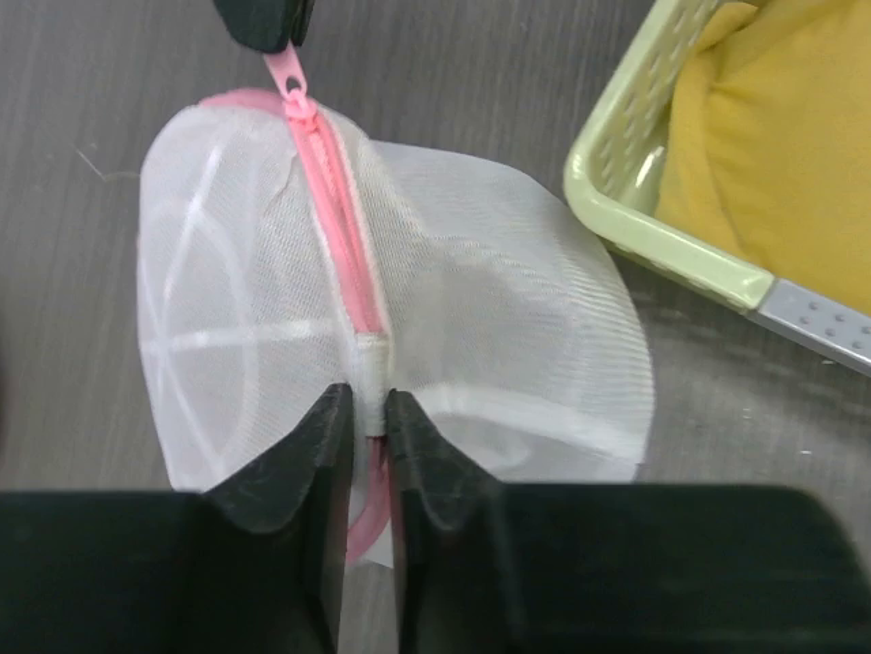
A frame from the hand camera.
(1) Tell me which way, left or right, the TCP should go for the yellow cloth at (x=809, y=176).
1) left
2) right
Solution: 2
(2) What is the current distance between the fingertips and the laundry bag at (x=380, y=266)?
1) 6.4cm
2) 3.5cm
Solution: 2
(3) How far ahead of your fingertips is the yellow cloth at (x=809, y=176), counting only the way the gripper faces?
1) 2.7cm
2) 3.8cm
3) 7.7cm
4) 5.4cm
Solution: 3
